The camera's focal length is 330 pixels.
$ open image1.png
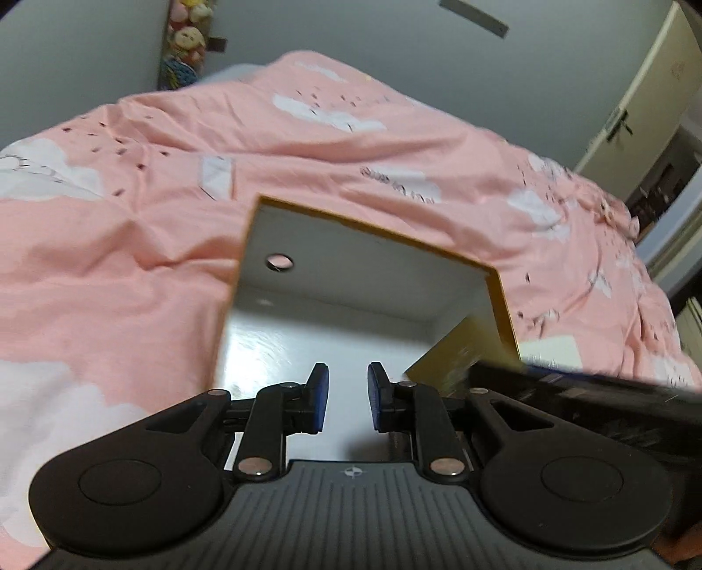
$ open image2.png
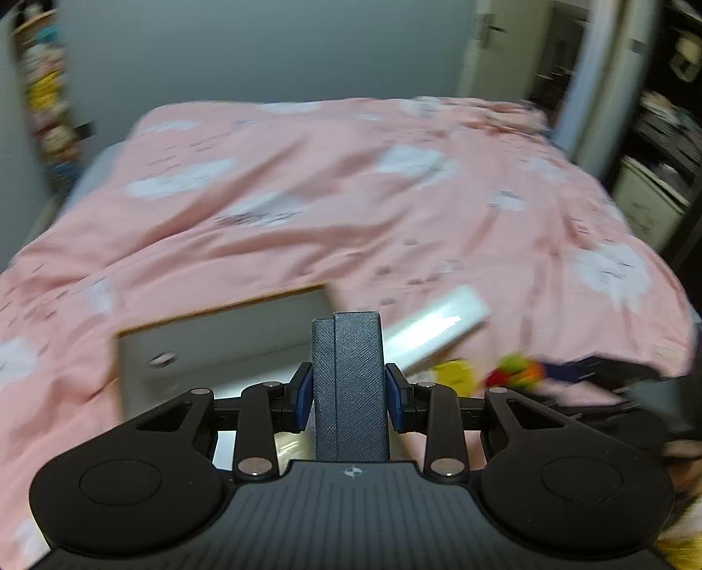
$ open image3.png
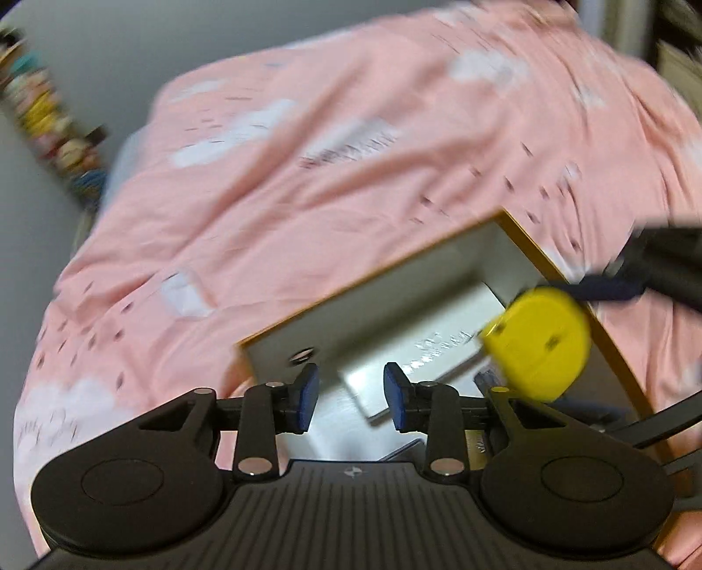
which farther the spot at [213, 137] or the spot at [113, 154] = The spot at [113, 154].
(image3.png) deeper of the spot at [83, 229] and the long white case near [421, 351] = The spot at [83, 229].
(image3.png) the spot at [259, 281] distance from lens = 35 centimetres.
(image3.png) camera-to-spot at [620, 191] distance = 31 centimetres.
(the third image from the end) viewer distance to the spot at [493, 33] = 129 centimetres.
